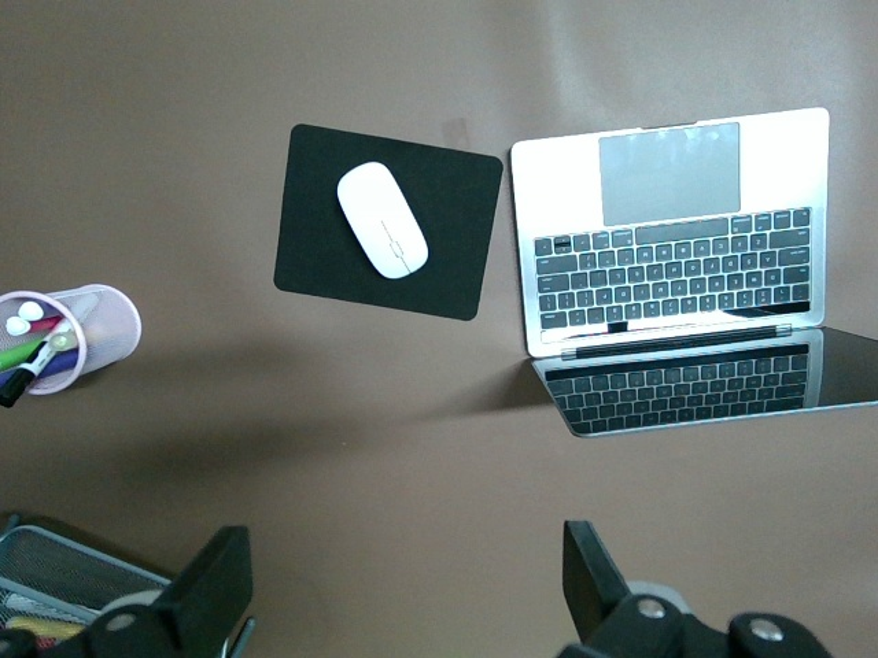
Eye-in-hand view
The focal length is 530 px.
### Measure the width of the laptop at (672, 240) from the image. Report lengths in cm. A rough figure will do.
30 cm

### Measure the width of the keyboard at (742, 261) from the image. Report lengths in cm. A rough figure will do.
9 cm

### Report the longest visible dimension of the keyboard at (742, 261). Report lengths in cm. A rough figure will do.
27 cm

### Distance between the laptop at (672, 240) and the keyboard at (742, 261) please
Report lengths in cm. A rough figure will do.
7 cm

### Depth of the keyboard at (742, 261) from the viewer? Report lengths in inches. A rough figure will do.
21 in

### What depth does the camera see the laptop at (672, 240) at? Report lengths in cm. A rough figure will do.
52 cm

